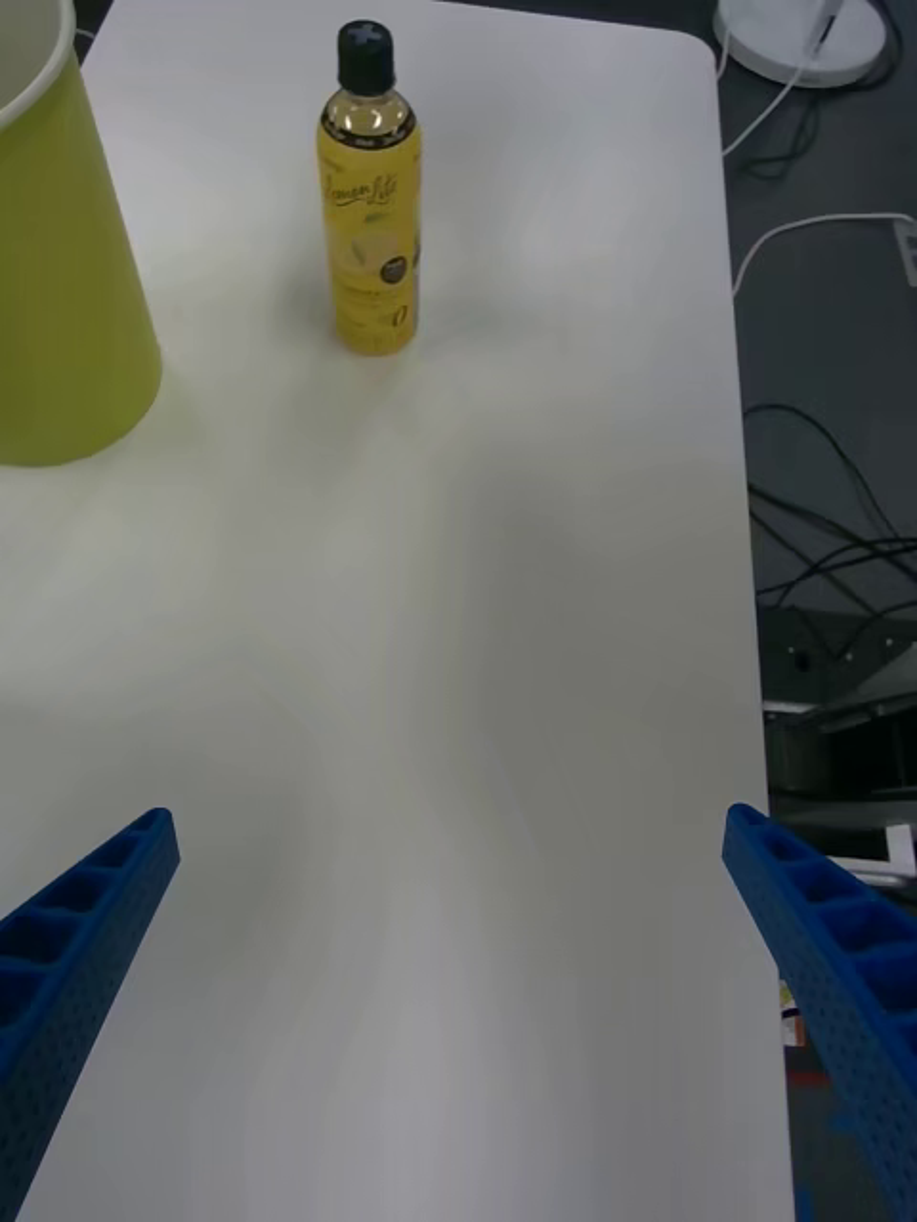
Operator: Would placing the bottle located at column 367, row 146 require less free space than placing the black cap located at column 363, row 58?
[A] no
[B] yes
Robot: A
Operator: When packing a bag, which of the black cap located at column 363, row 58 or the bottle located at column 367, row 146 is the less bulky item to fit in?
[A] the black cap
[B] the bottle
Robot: A
